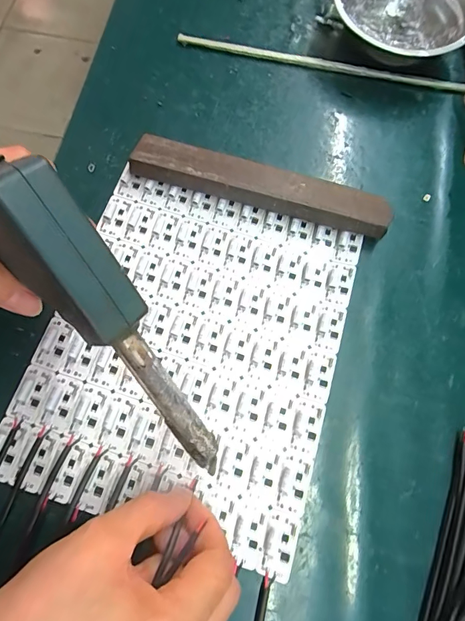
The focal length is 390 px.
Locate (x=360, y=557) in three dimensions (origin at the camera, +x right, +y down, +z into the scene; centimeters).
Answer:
(7.8, 15.0, 24.8)

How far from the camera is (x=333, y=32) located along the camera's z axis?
360 mm

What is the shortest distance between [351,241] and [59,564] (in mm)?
265

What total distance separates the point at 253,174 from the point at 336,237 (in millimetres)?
81

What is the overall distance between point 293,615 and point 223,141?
33.6 cm

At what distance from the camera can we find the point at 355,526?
25.3 cm

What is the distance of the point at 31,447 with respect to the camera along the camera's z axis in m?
0.249

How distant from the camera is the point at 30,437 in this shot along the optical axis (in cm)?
25.0

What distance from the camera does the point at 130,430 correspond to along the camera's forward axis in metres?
0.256

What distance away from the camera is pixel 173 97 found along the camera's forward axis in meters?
0.329

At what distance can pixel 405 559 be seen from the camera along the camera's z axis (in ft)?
0.813

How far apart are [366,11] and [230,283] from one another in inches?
12.26

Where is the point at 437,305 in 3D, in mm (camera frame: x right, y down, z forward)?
(154, -5, 296)

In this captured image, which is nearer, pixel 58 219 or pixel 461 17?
pixel 58 219

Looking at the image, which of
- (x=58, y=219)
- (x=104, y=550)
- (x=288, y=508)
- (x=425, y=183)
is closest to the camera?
(x=58, y=219)

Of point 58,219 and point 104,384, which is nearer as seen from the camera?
point 58,219

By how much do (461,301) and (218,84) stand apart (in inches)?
10.68

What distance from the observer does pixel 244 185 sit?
28.8cm

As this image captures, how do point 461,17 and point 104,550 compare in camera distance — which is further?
point 461,17

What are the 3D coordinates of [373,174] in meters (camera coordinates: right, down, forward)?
(0.118, -0.115, 0.325)

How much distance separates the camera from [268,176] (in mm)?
297

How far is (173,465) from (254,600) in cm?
8.7

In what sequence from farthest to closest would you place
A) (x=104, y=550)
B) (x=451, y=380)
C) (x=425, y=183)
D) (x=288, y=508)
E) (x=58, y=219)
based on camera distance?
(x=425, y=183)
(x=451, y=380)
(x=288, y=508)
(x=104, y=550)
(x=58, y=219)
